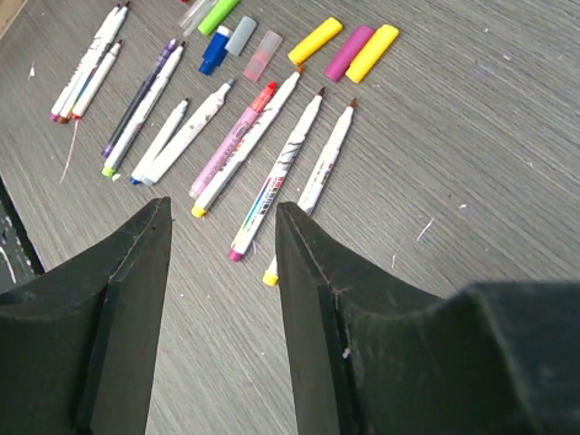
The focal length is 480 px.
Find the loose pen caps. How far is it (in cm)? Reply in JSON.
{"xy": [315, 41], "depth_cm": 33.9}
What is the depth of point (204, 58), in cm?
38.7
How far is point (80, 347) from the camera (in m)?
0.060
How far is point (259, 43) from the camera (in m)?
0.361
